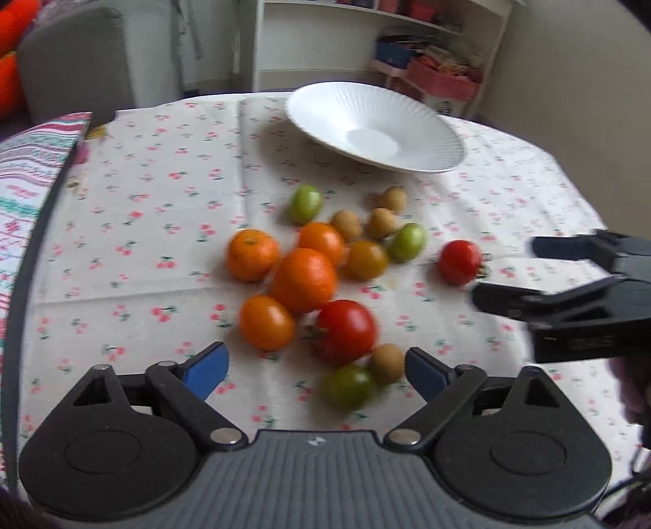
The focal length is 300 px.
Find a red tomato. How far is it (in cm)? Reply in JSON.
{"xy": [346, 332], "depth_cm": 17.2}
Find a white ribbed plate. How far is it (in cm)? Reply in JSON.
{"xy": [374, 126], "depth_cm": 35.1}
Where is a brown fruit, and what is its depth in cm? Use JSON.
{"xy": [387, 368], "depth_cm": 17.2}
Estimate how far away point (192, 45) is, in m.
0.83
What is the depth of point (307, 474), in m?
0.05
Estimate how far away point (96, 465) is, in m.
0.04
